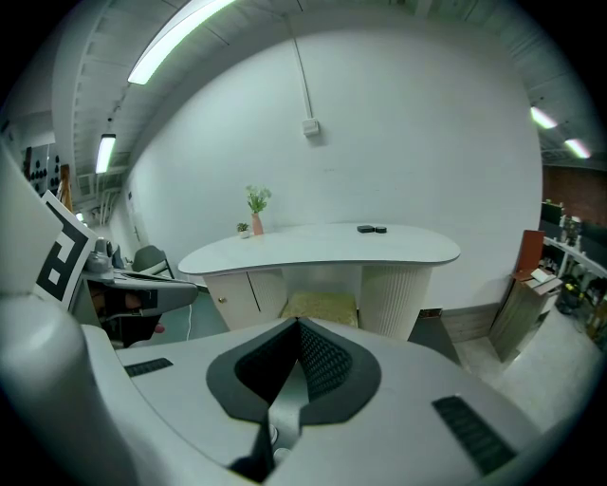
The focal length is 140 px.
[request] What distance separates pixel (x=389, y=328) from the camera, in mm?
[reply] 476 mm.
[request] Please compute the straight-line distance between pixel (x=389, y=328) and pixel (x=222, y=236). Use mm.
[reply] 1246 mm.
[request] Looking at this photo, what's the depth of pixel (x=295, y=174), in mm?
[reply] 780 mm.
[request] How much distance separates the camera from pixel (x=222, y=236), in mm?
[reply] 1092 mm.
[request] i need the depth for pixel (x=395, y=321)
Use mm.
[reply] 456 mm.
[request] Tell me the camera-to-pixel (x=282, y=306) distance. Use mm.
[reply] 694 mm.
